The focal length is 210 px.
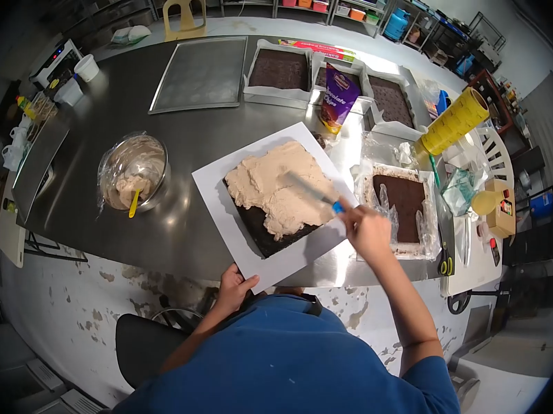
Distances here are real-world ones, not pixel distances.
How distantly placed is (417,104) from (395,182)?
49.6 cm

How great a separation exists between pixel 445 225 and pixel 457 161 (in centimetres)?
37.6

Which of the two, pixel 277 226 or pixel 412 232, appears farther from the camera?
pixel 412 232

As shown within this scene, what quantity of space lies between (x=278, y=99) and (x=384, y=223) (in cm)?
49.8

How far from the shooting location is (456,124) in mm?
454

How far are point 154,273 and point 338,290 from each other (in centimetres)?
119.8

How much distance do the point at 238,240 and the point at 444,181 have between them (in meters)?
0.758

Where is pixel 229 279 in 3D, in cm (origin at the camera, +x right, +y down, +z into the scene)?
(-9.1, 14.1, 38.8)

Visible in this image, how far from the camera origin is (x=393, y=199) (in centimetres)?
55.7

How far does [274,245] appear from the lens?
412 mm

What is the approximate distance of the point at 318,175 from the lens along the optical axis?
440 mm

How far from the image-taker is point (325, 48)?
2.203 ft

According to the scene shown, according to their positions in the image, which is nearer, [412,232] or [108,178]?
[108,178]

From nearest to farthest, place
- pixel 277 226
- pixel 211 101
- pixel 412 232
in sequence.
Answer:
pixel 277 226, pixel 412 232, pixel 211 101

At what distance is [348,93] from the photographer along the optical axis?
468mm

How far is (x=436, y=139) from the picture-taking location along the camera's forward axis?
0.574 metres

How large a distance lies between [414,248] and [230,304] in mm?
546

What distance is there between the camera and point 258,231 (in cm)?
40.4

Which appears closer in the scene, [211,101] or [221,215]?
[221,215]

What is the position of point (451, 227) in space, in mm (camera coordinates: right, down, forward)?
(655, 77, 589)

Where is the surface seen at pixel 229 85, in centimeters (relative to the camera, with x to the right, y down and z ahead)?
(-16.2, -42.7, 64.6)

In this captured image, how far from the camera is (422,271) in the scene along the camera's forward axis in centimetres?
53.2

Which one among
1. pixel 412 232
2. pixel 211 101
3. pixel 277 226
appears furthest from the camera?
pixel 211 101
